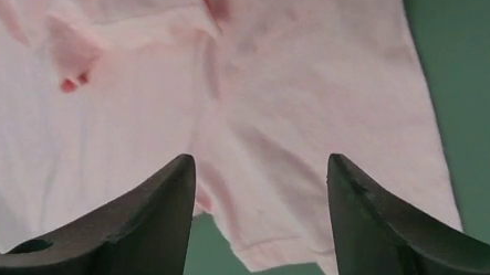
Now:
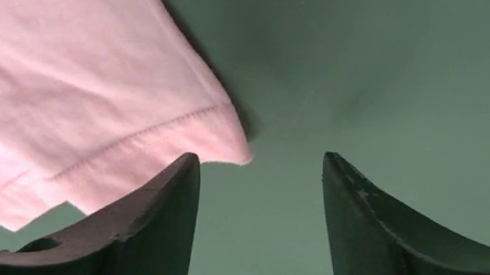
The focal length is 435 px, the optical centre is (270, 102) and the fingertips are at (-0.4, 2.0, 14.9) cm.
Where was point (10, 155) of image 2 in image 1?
[283, 224]
